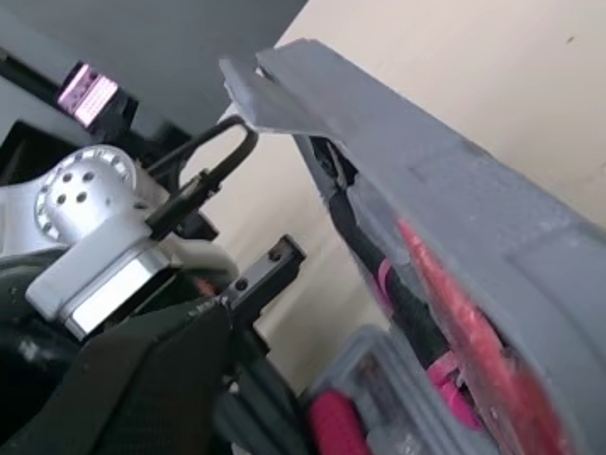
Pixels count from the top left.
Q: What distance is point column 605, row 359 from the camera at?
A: 7.0 centimeters
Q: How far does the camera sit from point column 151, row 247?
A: 27.1 centimeters
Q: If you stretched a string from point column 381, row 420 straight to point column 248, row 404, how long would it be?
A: 5.3 centimeters
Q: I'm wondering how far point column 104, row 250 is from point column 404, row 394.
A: 12.9 centimeters
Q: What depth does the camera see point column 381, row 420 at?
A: 26.4 centimeters
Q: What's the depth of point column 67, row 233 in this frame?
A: 28.1 centimeters
